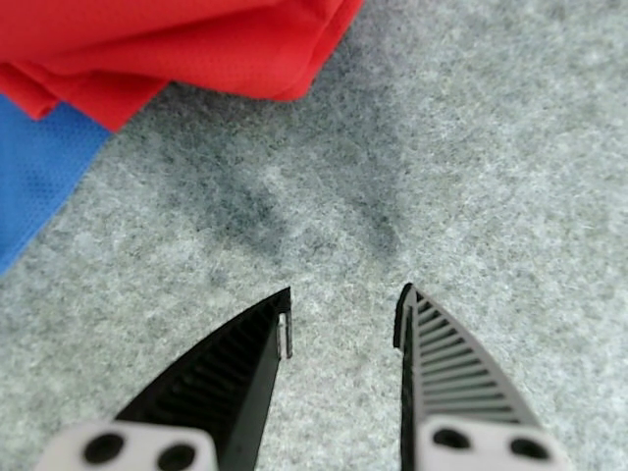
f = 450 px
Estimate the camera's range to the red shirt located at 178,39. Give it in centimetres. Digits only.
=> 7.9
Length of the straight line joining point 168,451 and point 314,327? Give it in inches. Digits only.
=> 2.7
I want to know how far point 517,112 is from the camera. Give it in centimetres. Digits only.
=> 11.8
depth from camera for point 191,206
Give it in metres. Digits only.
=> 0.120
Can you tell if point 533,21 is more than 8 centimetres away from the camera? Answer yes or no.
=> Yes
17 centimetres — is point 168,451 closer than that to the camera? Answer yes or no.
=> Yes
